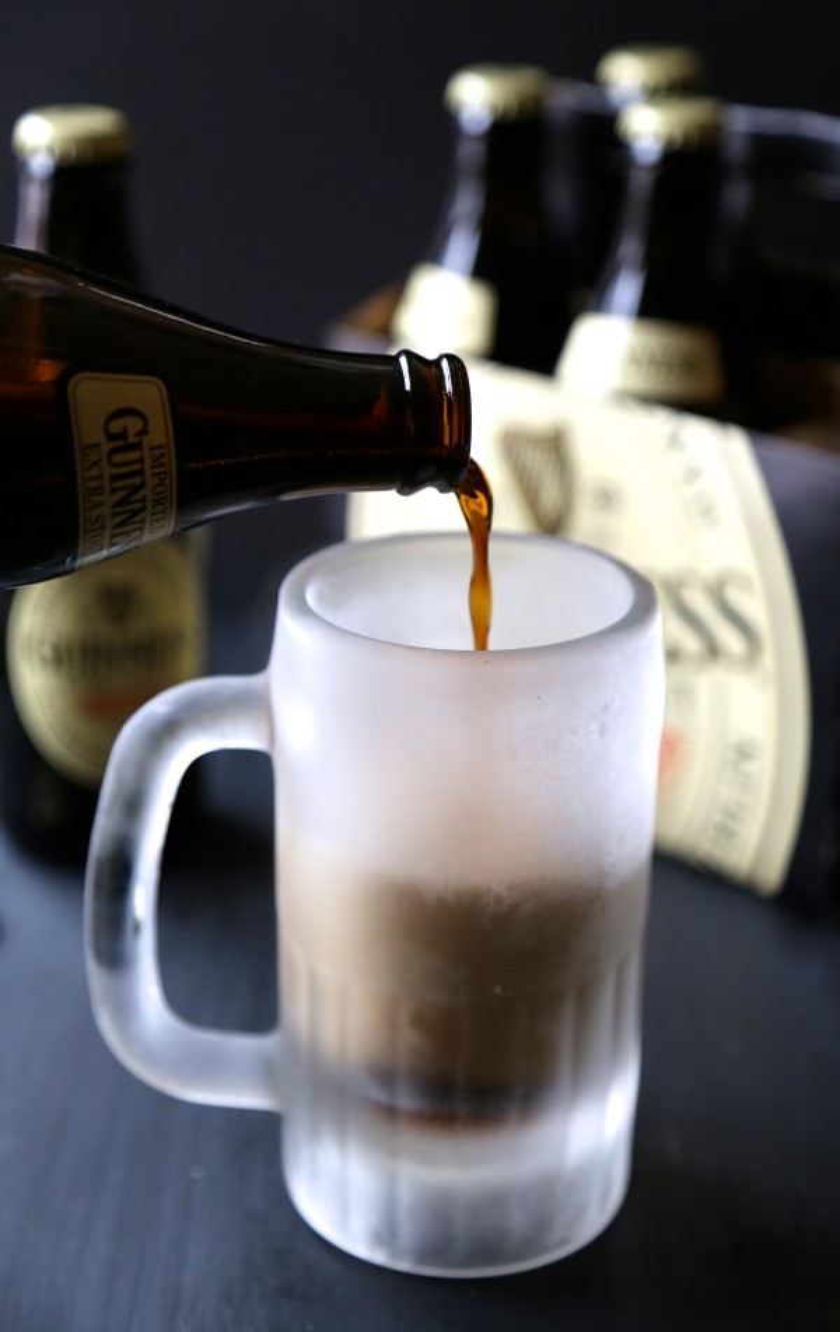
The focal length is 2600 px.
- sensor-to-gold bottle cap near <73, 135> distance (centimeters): 70.0
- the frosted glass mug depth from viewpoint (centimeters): 54.5
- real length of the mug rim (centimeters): 8.0
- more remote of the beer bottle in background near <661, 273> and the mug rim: beer bottle in background
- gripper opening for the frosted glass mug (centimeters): 12.0
